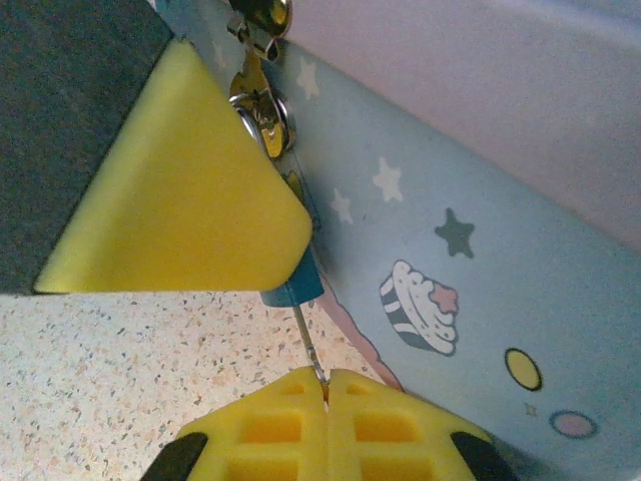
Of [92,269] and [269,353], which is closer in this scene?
[92,269]

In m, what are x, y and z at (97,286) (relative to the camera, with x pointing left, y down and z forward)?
(0.029, 0.005, 0.050)

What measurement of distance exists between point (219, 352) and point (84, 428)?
2.70 inches

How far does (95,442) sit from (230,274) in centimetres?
15.1

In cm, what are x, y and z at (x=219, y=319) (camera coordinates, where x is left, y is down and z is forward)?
(4.6, 3.3, 17.5)

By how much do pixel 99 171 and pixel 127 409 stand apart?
15.4cm

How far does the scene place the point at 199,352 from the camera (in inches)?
6.69

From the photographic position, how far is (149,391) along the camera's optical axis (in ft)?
0.551

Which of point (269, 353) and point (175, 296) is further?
point (175, 296)

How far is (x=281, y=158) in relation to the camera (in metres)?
0.084

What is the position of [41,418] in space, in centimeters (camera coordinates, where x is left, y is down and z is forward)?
(12.9, 8.0, 17.8)

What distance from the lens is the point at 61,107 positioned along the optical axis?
0.045 metres

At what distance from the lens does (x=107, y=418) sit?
6.60 inches

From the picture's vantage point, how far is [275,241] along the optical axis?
68 mm

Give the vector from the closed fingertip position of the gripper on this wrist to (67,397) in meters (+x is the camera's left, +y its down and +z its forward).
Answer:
(0.119, 0.036, 0.086)

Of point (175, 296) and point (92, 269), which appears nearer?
point (92, 269)

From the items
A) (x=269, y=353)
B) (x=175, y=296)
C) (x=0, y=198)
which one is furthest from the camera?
(x=175, y=296)

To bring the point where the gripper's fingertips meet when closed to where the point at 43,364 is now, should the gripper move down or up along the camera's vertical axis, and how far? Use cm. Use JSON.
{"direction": "down", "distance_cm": 2.5}

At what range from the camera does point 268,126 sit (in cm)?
8.1

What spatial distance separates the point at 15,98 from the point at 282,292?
51 mm

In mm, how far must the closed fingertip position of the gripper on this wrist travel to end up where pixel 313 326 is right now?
66

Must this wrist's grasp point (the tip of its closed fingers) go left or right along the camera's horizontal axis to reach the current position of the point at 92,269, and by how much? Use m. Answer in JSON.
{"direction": "left", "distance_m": 0.030}

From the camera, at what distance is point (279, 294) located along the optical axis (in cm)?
7.9

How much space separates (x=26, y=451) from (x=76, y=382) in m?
0.033

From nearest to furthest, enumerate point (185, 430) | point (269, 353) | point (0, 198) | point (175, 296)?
point (0, 198)
point (185, 430)
point (269, 353)
point (175, 296)

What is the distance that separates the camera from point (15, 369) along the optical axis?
0.197 m
